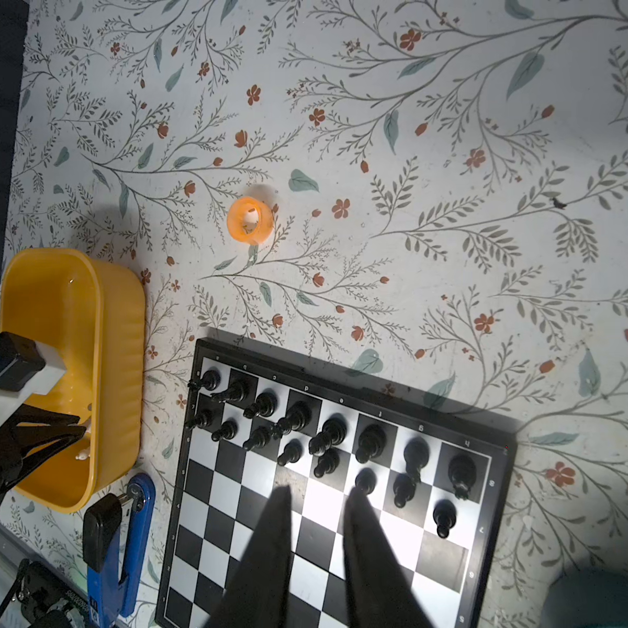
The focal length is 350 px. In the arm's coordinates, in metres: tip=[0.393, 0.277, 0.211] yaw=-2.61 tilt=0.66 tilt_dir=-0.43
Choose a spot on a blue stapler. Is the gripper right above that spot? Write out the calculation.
Blue stapler: pixel (114, 583)
Going straight down, the gripper lands at: (418, 388)
Offset right in the picture ~ -0.315 m
Offset up in the picture ~ -0.208 m
Picture right, in the arm's axes = (cos(yaw), sin(yaw)) = (cos(-2.61), sin(-2.61)) = (-0.862, -0.507)
Picture up, in the arm's axes = (-sin(yaw), cos(yaw)) = (0.507, -0.862)
Move = offset right * picture right + offset up * picture up = -0.315 * (-0.862, -0.507) + (-0.208) * (0.507, -0.862) = (0.166, 0.339) m
Goal = tip + move = (0.393, 0.277) + (0.166, 0.339) = (0.559, 0.616) m
Length of the move = sqrt(0.166**2 + 0.339**2) = 0.377 m
Lined up (within 0.02 m)? 0.377 >= 0.02, so no
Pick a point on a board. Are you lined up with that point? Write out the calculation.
Board: pixel (226, 478)
Going straight down, the gripper lands at: (418, 388)
Offset right in the picture ~ -0.174 m
Offset up in the picture ~ -0.087 m
Picture right, in the arm's axes = (cos(yaw), sin(yaw)) = (cos(-2.61), sin(-2.61)) = (-0.862, -0.507)
Picture up, in the arm's axes = (-sin(yaw), cos(yaw)) = (0.507, -0.862)
Move = offset right * picture right + offset up * picture up = -0.174 * (-0.862, -0.507) + (-0.087) * (0.507, -0.862) = (0.106, 0.163) m
Goal = tip + move = (0.393, 0.277) + (0.106, 0.163) = (0.499, 0.440) m
Length of the move = sqrt(0.106**2 + 0.163**2) = 0.194 m
Lined up (within 0.02 m)? 0.194 >= 0.02, so no
